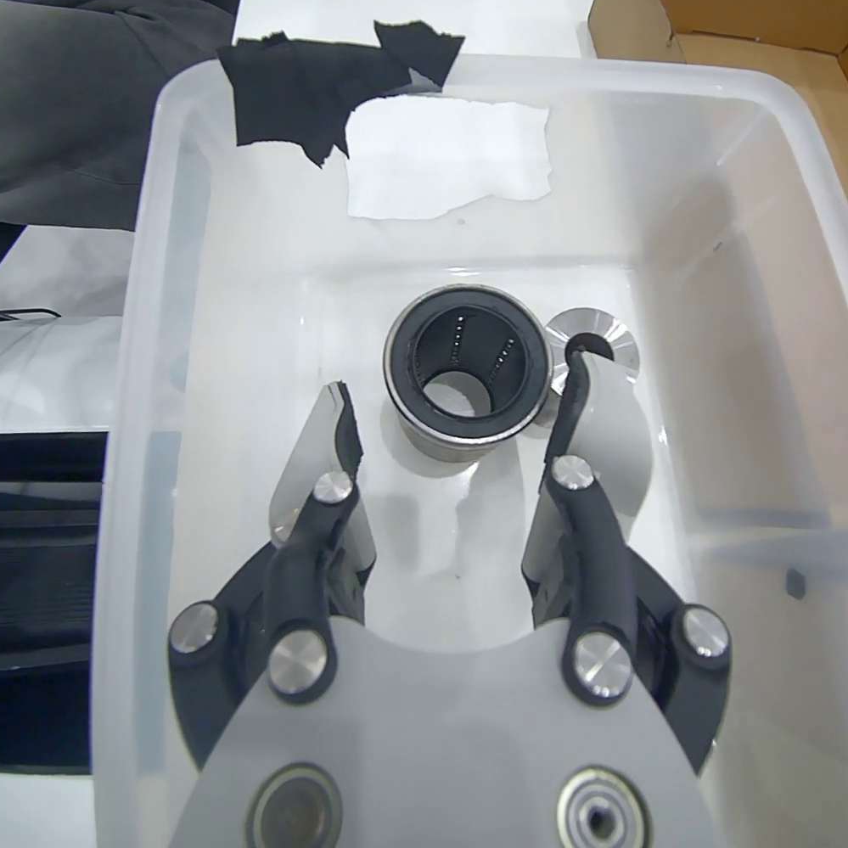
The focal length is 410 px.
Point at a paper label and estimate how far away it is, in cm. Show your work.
Location: (449, 160)
Edges: (350, 158), (547, 158)
Size in the image = 547 - 350 = 197 px
Actual size ~ 7.0 cm
Depth = focal length * actual size / size in the image = 410 * 7.0 / 197 = 14.6 cm
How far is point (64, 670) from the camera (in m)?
0.390
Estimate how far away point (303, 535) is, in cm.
7.8
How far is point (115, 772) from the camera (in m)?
0.067
